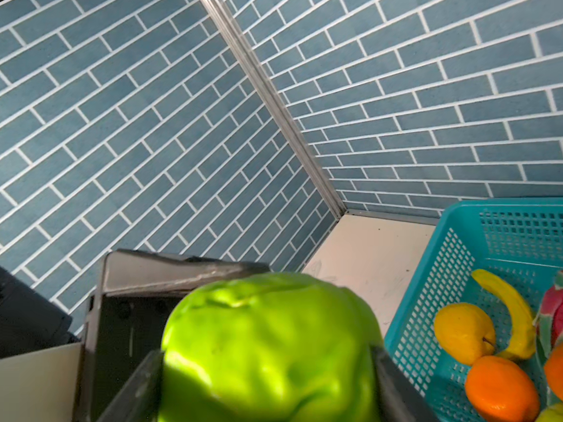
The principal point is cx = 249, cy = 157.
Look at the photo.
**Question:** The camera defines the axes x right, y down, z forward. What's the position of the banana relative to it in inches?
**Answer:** (14.2, 7.3, 18.6)

